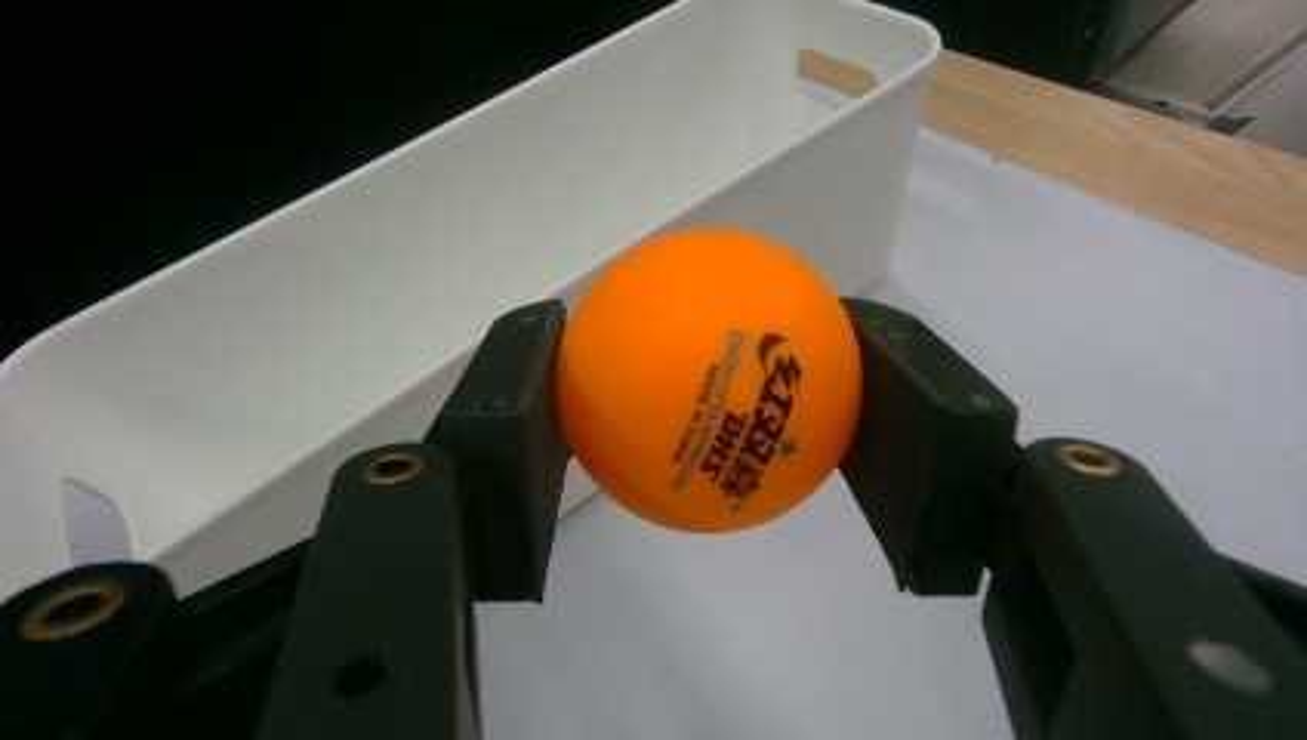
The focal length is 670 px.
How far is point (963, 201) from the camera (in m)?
0.296
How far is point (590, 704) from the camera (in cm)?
19.0
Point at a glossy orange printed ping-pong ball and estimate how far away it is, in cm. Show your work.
Pixel: (710, 365)
Endpoints: (559, 380), (858, 380)
Span in pixels = 858 - 559 = 299 px
Actual span ≈ 4.0 cm
Distance from the camera = focal length × actual span / span in pixels = 670 × 4.0 / 299 = 9.0 cm
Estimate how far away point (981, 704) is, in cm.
17.3
